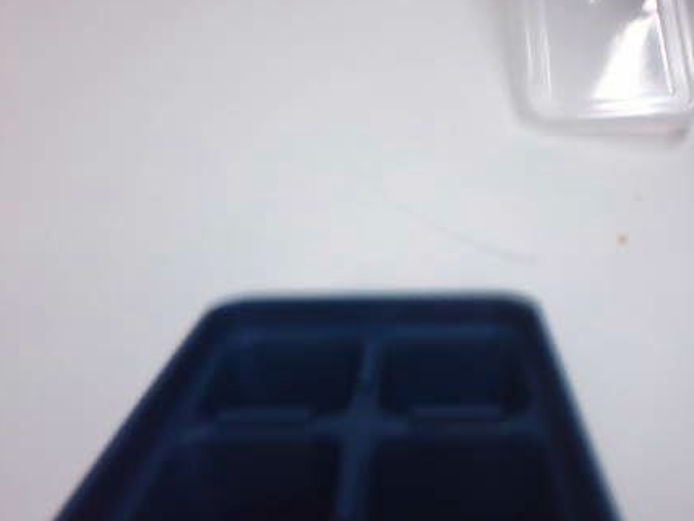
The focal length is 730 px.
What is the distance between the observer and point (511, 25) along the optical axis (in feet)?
1.032

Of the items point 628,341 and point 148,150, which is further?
point 148,150

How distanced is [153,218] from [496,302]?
0.357 feet

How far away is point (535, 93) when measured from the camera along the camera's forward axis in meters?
0.287

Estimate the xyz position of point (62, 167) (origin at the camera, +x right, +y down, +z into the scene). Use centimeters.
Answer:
(-9.0, -2.9, 24.6)

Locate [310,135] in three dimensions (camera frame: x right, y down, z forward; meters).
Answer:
(-0.013, -0.044, 0.263)

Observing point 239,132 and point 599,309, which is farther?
point 239,132

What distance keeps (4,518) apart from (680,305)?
0.632 feet

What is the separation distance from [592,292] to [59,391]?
154 millimetres

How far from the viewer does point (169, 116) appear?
0.265 metres

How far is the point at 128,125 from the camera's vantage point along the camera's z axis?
0.855 ft

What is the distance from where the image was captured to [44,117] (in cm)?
26.1

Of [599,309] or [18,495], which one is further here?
[599,309]

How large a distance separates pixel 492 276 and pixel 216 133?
0.108 metres

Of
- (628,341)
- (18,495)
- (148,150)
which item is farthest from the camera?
(148,150)

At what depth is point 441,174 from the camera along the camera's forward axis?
254 mm

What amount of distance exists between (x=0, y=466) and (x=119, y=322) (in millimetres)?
46

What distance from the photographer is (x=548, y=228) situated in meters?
0.241

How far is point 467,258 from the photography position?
230mm

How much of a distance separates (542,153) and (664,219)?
4.9 cm

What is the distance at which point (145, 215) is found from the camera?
23.5 cm

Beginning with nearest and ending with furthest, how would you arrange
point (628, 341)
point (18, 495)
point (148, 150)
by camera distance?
1. point (18, 495)
2. point (628, 341)
3. point (148, 150)

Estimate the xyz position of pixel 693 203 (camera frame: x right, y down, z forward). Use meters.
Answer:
(0.122, -0.020, 0.251)
